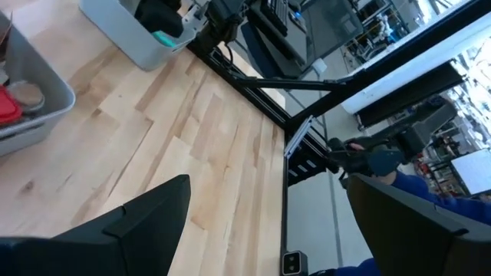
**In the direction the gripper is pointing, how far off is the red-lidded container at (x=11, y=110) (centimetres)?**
About 14.1 cm

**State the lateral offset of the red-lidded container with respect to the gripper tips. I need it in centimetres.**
Left by 24.4 cm

